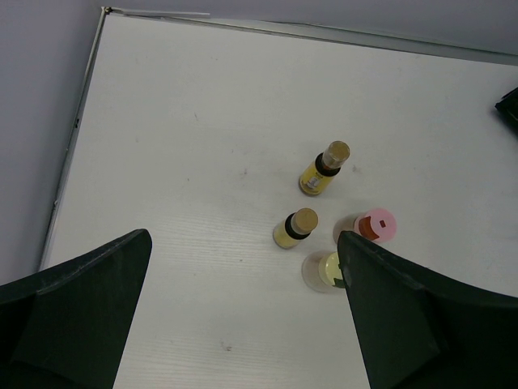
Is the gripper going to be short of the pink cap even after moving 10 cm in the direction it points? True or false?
true
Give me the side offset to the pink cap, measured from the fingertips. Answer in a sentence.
The left-right offset of the pink cap with respect to the end effector is 16.4 cm to the right.
